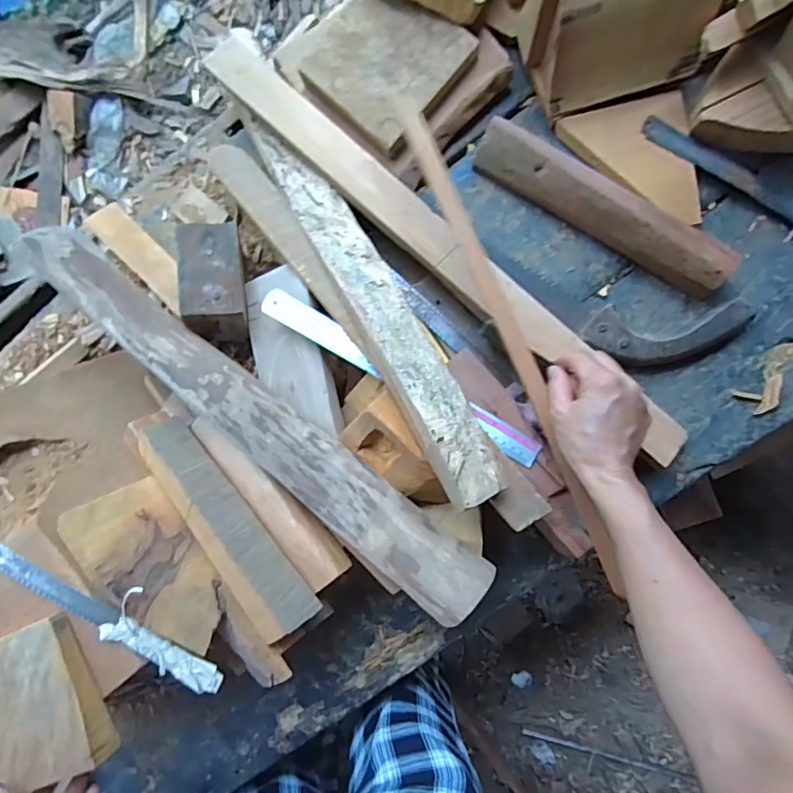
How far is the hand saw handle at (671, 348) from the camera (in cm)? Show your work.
Edge pixels: (580, 331), (751, 322)
Real size ≈ 18.2 cm
Size in pixels = √((751 - 580)² + (331 - 322)²) = 171 px
Focal length ≈ 510 px
Depth = focal length × real size / size in pixels = 510 × 18.2 / 171 = 54.3 cm
